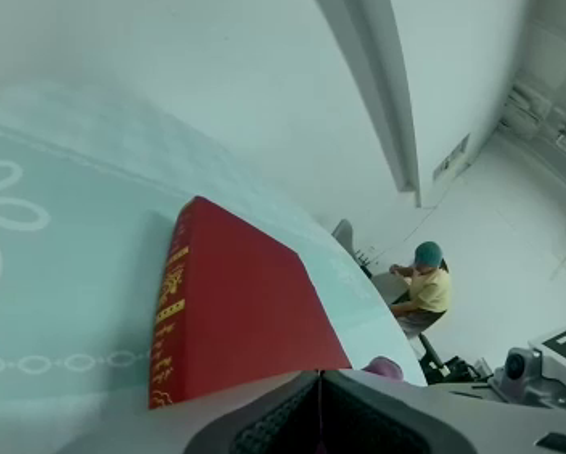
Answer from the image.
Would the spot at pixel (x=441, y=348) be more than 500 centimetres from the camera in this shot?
No

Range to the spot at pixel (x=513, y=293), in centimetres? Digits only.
196.0

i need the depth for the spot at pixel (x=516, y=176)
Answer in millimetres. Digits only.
2147

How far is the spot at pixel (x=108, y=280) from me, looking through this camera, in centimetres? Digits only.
17.1

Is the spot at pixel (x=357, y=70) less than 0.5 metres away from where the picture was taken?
No

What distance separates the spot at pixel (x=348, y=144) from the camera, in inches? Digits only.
50.2

